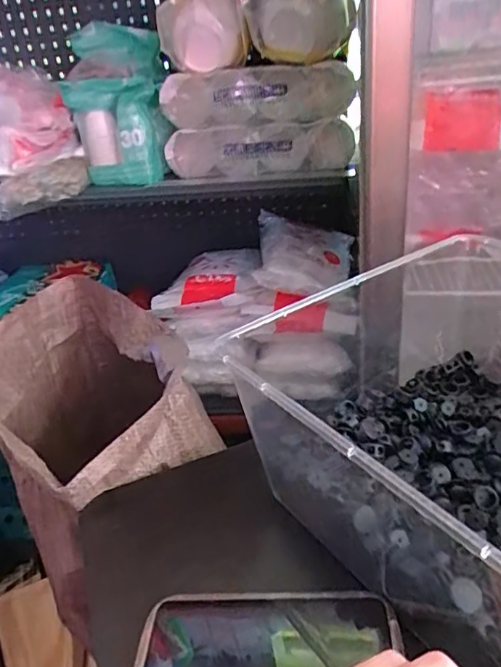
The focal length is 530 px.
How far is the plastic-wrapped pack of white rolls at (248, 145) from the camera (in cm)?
80.7
